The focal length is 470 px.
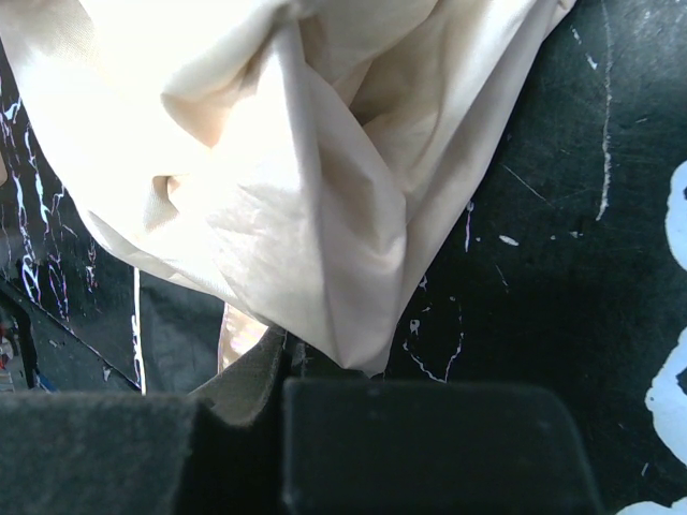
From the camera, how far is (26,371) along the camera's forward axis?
351 mm

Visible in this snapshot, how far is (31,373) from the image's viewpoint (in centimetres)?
35.4

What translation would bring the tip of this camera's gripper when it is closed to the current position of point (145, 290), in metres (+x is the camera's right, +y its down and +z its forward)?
(-0.079, -0.004, 0.068)

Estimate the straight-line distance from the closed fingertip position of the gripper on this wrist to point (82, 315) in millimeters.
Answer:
186

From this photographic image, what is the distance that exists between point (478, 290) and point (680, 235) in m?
0.04

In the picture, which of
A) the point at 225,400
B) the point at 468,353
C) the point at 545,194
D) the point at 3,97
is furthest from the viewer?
the point at 3,97

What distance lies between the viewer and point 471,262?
116 millimetres

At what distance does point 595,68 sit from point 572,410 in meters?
0.07

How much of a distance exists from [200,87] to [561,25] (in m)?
0.07

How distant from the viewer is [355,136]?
0.286 feet

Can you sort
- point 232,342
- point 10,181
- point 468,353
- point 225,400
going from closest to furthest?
point 225,400, point 468,353, point 232,342, point 10,181

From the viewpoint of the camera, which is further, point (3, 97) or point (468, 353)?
point (3, 97)

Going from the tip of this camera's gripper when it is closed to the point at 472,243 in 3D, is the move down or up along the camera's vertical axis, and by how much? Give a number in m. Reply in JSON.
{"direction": "up", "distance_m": 0.023}

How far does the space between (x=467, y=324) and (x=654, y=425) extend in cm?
4.4

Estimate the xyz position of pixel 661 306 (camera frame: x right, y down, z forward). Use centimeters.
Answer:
(6.3, 1.0, 9.5)

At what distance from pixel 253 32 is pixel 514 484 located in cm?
6.9

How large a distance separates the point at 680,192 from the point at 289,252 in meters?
0.07

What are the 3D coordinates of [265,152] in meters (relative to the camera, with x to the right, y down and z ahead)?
(-0.013, -0.017, 0.077)

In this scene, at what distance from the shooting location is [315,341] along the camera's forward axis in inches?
3.62

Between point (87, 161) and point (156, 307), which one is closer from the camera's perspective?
point (87, 161)

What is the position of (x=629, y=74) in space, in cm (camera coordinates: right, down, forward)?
(5.3, -3.4, 8.9)

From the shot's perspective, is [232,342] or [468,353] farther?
[232,342]

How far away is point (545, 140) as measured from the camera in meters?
0.10

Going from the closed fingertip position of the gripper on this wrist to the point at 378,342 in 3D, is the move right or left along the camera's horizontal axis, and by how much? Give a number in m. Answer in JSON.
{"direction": "right", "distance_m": 0.022}

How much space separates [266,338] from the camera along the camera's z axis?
11.1 centimetres

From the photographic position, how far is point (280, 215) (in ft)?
0.26

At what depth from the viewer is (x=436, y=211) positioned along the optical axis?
0.356 ft
